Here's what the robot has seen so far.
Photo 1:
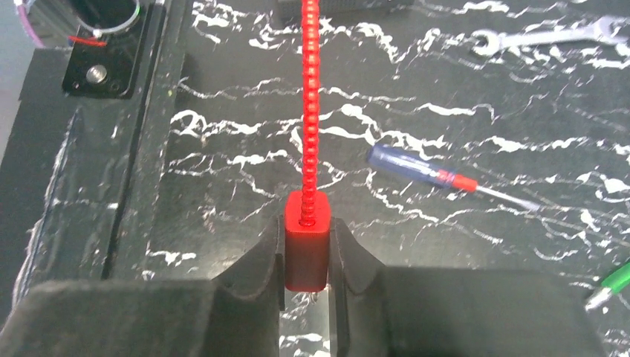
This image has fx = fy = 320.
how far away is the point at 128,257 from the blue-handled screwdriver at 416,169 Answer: 27.8 cm
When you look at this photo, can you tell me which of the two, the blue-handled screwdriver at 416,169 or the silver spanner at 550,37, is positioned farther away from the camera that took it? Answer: the silver spanner
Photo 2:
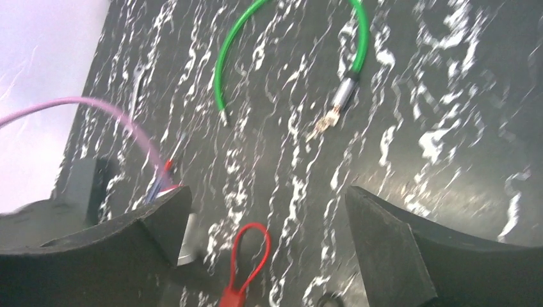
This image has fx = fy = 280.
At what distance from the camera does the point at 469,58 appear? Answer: 34.4 cm
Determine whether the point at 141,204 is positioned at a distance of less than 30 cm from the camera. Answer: no
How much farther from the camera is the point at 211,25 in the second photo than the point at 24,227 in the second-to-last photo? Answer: 28.1 cm
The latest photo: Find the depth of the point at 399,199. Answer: 35.3 cm
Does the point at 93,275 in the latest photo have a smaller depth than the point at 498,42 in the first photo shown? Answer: yes
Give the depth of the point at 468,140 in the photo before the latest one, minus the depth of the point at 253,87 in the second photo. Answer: -16.6 cm
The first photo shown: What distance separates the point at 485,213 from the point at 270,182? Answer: 20.7 cm
